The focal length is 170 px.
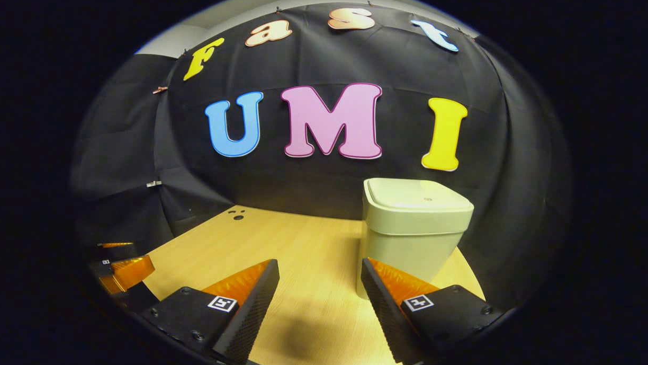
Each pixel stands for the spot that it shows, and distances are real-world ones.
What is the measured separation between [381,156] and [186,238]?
2.970 feet

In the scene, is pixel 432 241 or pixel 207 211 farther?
pixel 207 211

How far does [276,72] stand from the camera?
50.0 cm

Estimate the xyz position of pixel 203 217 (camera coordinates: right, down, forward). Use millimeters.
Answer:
(-733, 235, 822)

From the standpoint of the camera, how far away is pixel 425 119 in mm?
464

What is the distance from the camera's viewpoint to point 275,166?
0.681 meters

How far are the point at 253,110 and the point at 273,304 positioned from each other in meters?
0.729

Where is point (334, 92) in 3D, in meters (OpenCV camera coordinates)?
(0.039, -0.348, 0.502)

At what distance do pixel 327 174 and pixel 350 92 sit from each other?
351mm

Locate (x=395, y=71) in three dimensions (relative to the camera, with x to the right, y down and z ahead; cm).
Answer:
(24.5, -43.0, 42.0)

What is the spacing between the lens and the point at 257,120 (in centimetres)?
58.9

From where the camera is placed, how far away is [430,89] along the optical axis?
1.347 feet

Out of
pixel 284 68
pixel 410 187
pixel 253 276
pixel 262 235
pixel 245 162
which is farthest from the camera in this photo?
pixel 245 162

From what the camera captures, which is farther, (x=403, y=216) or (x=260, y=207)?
(x=260, y=207)

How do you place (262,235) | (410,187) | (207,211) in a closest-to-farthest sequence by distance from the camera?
(410,187) → (262,235) → (207,211)

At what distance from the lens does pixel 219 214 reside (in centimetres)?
80.2

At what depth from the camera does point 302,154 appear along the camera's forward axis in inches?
24.65

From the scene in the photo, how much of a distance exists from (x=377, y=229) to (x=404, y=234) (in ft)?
0.147

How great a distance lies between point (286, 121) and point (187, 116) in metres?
0.585

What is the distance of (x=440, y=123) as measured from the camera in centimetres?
44.8

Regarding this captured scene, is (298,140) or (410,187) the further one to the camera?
(298,140)

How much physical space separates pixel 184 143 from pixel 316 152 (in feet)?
2.234

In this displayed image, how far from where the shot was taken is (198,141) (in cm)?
63.1
